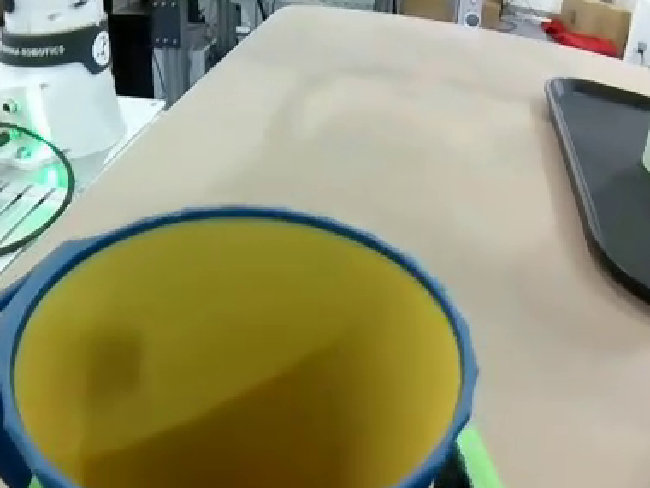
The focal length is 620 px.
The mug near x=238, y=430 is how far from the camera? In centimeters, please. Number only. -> 15.6
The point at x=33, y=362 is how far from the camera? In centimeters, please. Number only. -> 9.8
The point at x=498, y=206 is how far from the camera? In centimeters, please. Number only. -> 37.5
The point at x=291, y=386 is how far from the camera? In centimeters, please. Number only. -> 14.7
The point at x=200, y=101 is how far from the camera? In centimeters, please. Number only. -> 47.2
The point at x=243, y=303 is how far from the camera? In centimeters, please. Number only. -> 13.8
